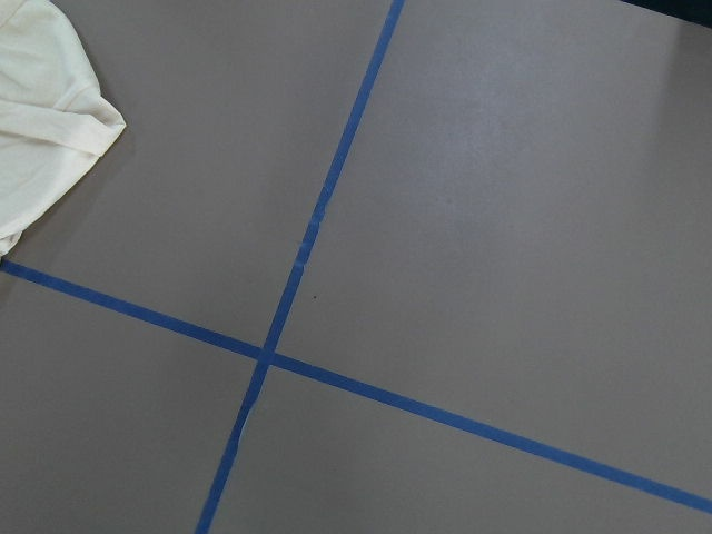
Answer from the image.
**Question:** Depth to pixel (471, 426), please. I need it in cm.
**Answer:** 40.0 centimetres

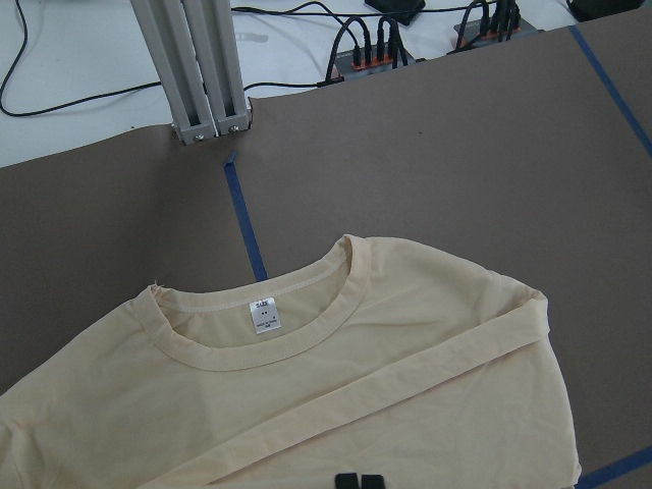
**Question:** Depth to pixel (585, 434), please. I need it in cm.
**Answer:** 36.5 centimetres

